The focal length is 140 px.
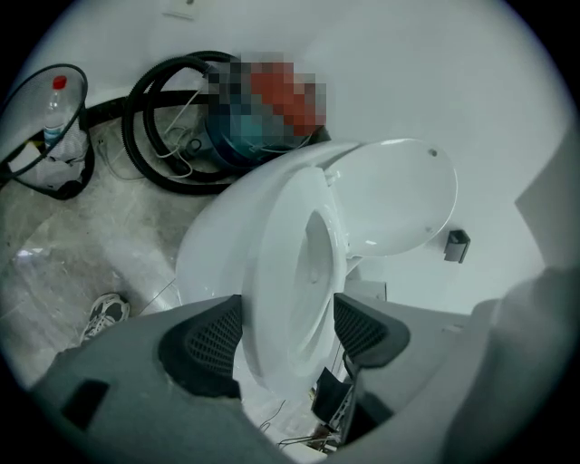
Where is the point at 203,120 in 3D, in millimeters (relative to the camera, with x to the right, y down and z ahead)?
(-339, -430, 400)

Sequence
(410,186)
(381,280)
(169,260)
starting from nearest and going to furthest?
1. (410,186)
2. (169,260)
3. (381,280)

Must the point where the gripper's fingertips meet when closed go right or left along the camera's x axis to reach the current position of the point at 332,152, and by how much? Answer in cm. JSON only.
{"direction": "right", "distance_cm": 9.5}

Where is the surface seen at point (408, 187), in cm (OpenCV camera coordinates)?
(34.0, -12.1, 31.2)

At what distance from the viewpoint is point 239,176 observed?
0.589 m

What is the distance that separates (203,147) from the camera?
401 mm

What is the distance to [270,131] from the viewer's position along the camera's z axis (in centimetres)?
35.2

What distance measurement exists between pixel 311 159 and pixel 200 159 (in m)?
0.461

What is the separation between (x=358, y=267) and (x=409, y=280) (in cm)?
42.9

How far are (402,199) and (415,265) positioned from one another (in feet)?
2.483

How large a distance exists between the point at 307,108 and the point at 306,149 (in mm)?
193

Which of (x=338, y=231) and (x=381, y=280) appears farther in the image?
(x=381, y=280)

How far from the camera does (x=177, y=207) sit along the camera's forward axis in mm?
409

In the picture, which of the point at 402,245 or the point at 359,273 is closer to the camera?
the point at 402,245

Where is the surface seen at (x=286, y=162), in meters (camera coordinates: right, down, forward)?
(-0.006, -0.126, 0.244)

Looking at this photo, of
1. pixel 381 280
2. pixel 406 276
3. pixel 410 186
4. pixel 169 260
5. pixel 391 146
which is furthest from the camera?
pixel 381 280

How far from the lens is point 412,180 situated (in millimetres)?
298

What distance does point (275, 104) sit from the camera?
0.988ft

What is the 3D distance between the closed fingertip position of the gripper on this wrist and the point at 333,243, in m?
0.285

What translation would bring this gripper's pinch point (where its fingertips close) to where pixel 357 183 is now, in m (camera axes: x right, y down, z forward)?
(0.179, -0.179, 0.236)

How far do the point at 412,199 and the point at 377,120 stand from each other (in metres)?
0.429

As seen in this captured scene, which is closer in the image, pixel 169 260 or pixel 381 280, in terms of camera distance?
pixel 169 260

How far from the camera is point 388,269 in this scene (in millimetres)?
872

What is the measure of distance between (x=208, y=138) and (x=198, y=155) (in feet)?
0.250

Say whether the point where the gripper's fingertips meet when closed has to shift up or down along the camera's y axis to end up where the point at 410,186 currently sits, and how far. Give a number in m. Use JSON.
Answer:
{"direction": "up", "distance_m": 0.177}

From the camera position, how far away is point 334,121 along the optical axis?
55.0cm

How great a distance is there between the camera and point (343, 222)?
0.411m
